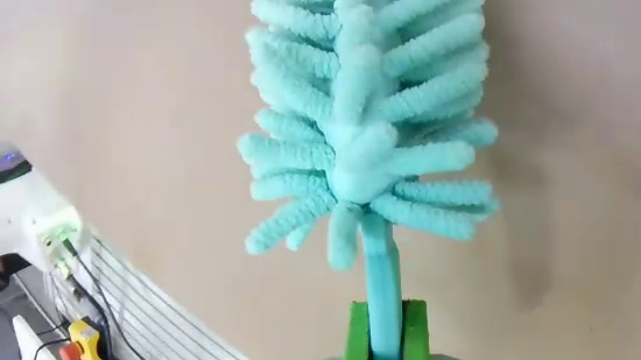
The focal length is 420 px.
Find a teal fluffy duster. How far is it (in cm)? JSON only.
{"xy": [368, 50], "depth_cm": 9.4}
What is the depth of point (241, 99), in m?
0.251
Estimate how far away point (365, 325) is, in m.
0.128
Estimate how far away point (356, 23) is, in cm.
9.4
